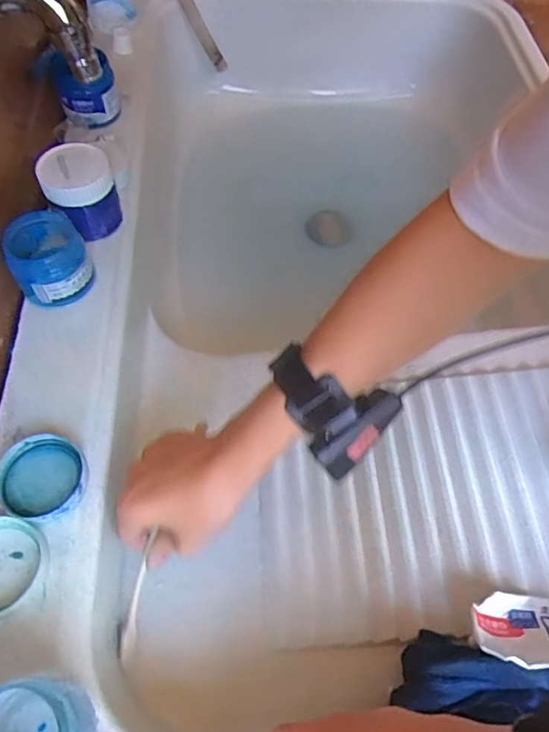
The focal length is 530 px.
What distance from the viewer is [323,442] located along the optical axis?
0.348 m

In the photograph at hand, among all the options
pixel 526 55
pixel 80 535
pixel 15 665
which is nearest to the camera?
pixel 15 665

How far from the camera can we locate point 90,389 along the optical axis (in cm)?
39.2

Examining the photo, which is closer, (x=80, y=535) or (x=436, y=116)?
(x=80, y=535)

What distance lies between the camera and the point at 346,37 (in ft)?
2.548

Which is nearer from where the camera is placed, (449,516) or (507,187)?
(507,187)

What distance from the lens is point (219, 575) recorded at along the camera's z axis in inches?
15.80

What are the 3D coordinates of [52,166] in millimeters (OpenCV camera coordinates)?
(-179, -161, 423)

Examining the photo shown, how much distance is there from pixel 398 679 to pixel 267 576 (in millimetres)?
111

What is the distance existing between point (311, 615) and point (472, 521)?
0.139 m

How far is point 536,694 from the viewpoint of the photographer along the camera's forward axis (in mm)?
319

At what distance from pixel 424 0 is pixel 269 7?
22.7 centimetres

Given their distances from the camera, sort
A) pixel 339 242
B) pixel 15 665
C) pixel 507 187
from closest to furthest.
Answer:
pixel 507 187
pixel 15 665
pixel 339 242

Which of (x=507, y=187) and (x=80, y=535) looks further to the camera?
(x=80, y=535)

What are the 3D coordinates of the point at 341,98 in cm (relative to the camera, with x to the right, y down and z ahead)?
(10.8, -43.2, 84.1)

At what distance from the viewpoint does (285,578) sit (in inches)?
15.46

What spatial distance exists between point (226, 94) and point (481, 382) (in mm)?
616

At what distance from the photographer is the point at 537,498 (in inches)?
15.80

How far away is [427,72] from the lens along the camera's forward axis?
83.3 centimetres

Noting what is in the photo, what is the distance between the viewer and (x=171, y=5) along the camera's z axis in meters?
0.720

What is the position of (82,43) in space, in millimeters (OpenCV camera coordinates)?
(-96, -160, 260)

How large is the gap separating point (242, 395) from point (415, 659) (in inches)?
9.62

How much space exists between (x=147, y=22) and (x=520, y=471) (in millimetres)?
687
